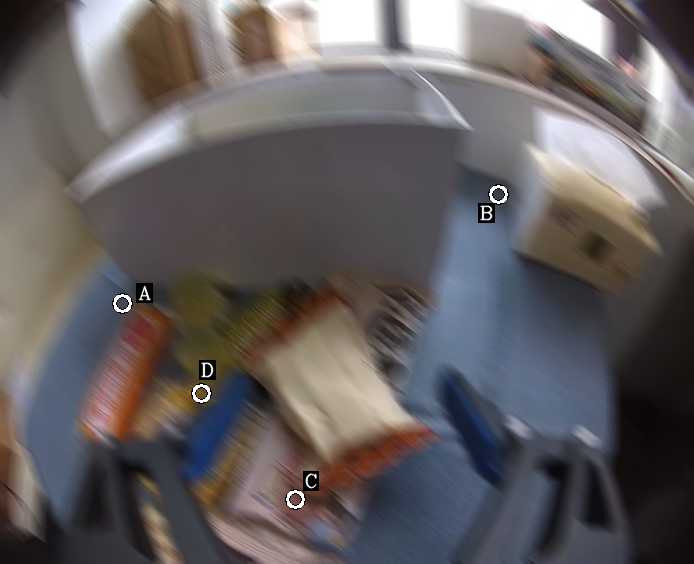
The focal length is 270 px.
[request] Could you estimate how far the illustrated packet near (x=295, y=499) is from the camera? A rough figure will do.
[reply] roughly 10 centimeters
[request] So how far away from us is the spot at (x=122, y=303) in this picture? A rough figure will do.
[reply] roughly 21 centimeters
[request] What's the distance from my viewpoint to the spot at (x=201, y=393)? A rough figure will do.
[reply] roughly 13 centimeters
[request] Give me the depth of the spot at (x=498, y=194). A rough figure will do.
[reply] roughly 25 centimeters
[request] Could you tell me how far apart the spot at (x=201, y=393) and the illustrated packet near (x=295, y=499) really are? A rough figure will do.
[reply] roughly 8 centimeters
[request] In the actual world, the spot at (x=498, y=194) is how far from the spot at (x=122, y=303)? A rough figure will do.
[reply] roughly 43 centimeters
